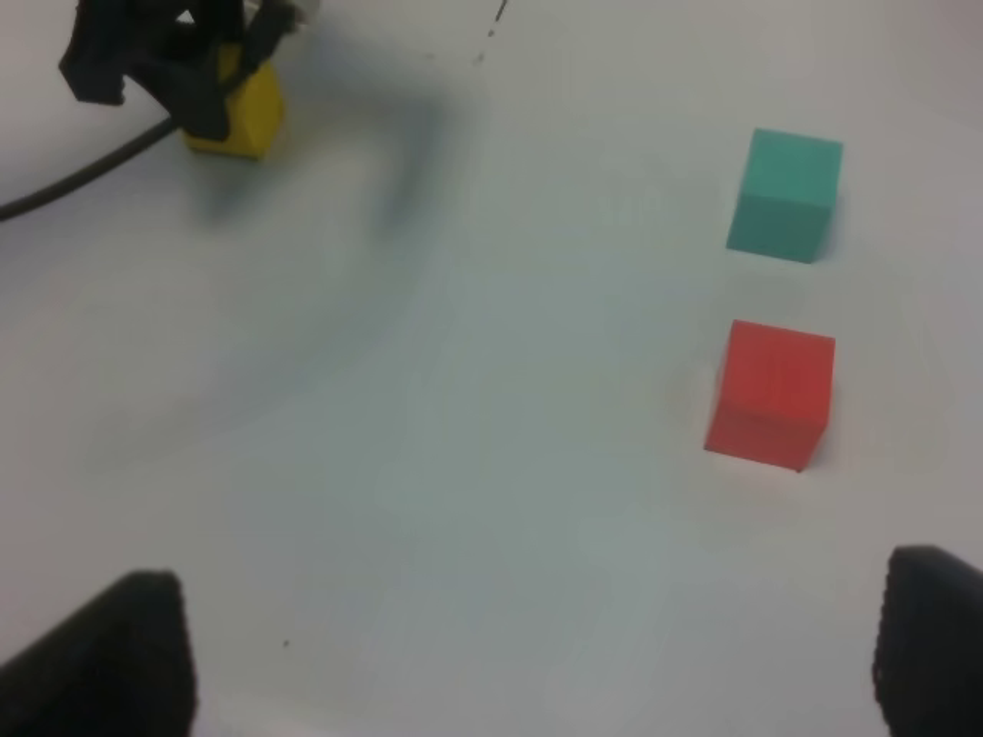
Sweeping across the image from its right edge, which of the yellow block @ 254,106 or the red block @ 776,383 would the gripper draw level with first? the red block
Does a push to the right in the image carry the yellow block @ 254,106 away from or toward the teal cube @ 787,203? toward
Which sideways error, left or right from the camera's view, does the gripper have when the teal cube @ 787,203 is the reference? left
